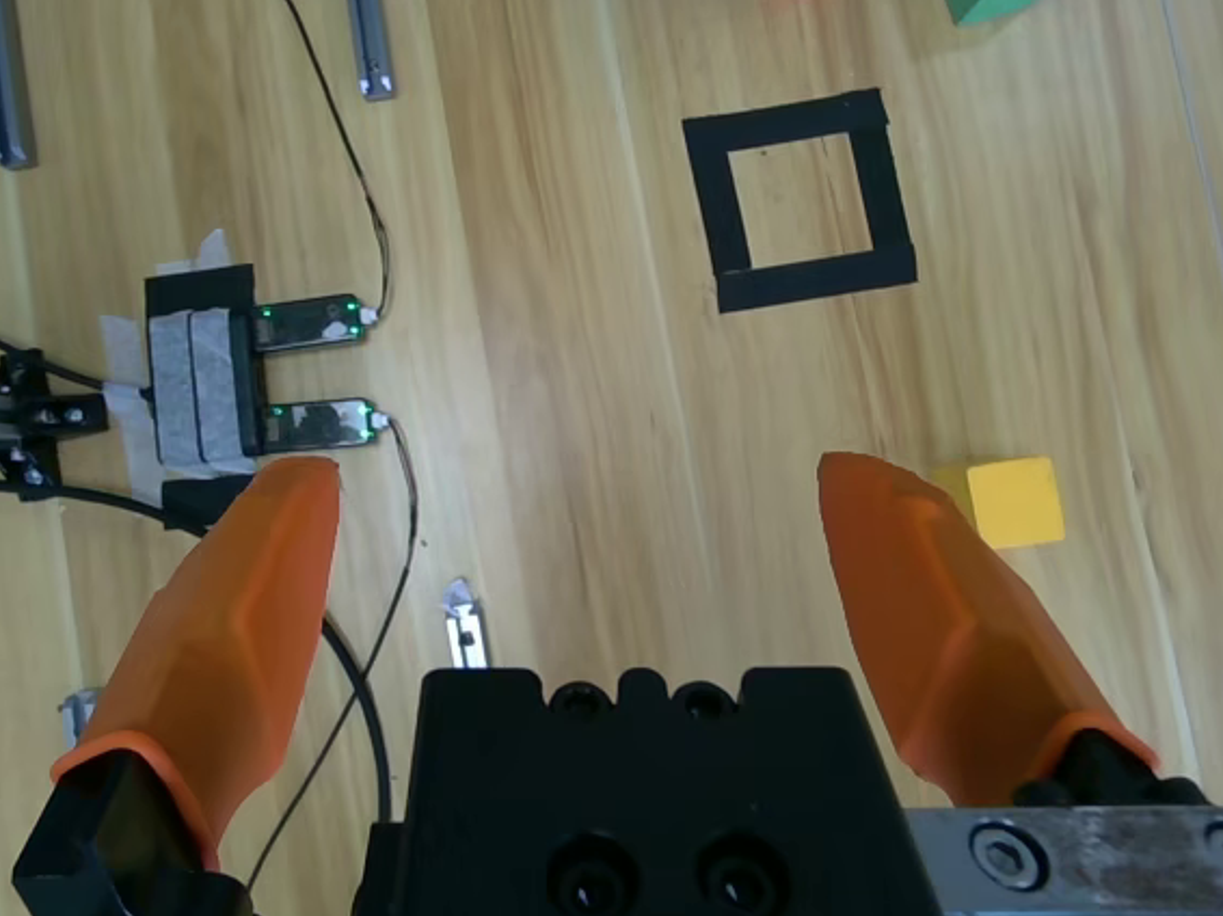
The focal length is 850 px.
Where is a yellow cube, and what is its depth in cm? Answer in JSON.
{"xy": [1010, 500], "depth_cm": 37.9}
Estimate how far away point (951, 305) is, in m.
0.424
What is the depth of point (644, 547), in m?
0.419
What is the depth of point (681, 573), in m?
0.419
